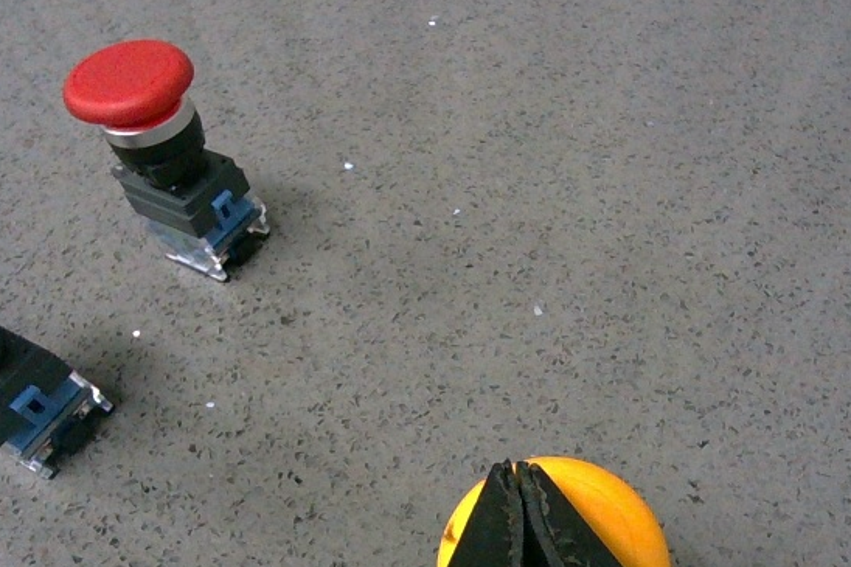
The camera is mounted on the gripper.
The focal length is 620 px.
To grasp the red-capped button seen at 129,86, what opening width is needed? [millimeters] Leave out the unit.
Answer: 36
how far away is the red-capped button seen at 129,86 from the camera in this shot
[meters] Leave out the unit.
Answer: 0.181
